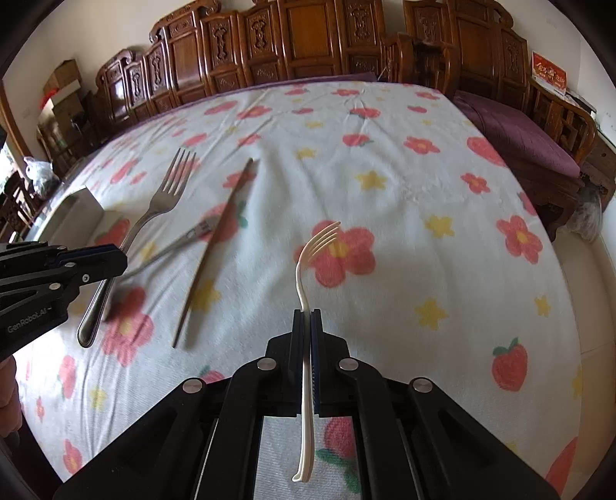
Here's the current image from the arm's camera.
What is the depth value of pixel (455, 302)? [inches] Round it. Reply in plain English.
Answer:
The z-distance from the camera to pixel (455, 302) is 5 in.
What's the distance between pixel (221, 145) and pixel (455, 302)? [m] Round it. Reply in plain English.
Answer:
A string stretched from pixel (221, 145) to pixel (455, 302) would measure 0.33 m.
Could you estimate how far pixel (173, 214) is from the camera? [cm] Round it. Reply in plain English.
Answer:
Pixel (173, 214) lies at roughly 21 cm from the camera.
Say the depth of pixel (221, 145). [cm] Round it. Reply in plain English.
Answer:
The distance between the lens and pixel (221, 145) is 29 cm.
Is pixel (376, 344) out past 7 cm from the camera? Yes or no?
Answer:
yes
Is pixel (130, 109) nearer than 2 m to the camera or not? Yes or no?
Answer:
yes
